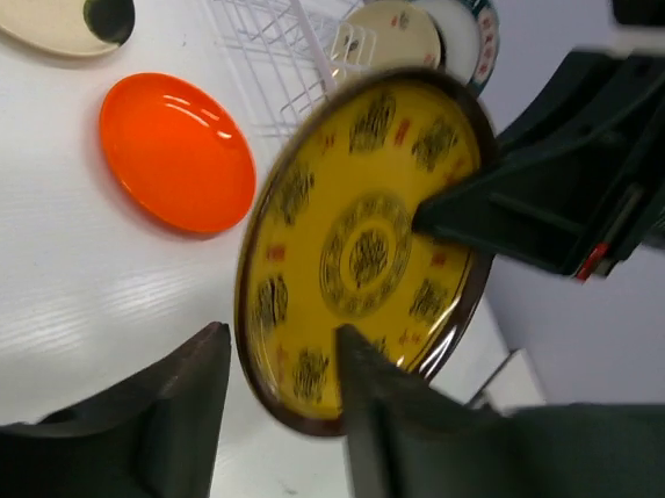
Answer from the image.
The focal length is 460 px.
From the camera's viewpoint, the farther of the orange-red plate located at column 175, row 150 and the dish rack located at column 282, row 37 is the dish rack.
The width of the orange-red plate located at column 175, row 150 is 14.8 cm.
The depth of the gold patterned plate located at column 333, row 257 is 18.0 cm.
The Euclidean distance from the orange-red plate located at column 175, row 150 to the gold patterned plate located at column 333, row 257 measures 26.9 cm.
